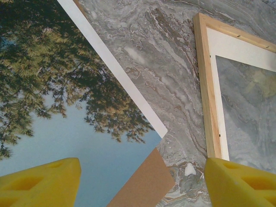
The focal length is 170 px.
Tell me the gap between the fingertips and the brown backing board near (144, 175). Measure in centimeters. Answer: ~12.4 centimeters
